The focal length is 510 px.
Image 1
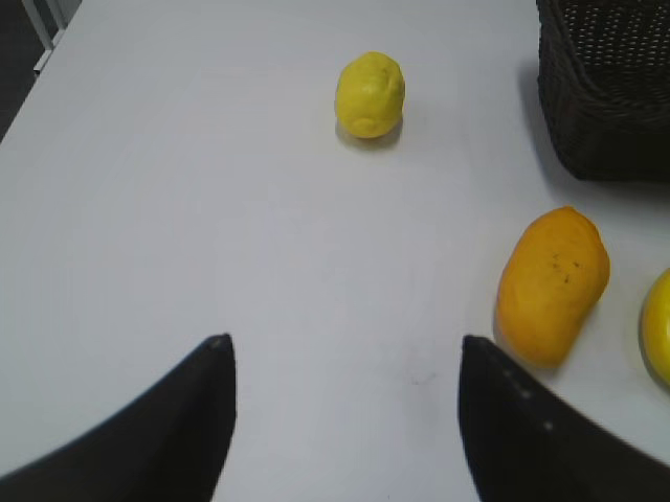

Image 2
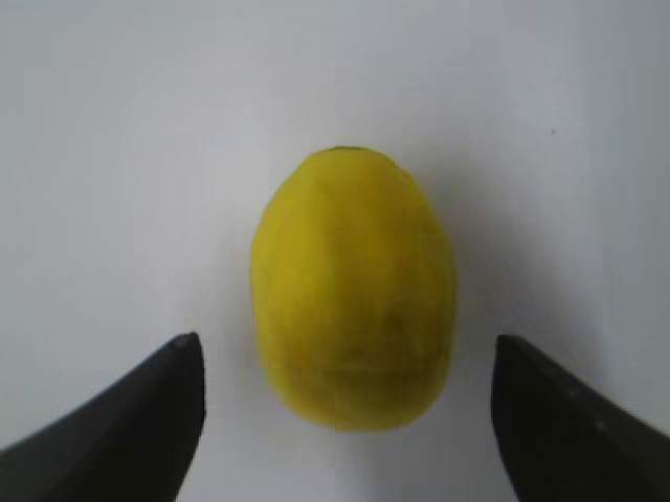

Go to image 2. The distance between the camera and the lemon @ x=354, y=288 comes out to 10 cm.
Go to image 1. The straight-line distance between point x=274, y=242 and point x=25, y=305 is 17 cm.
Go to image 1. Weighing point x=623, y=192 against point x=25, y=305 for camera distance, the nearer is point x=25, y=305.
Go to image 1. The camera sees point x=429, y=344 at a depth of 32 cm.
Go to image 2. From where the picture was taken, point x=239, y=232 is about 15 cm away.
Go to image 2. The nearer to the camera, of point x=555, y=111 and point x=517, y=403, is point x=517, y=403.
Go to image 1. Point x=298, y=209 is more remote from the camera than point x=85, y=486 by 32 cm.
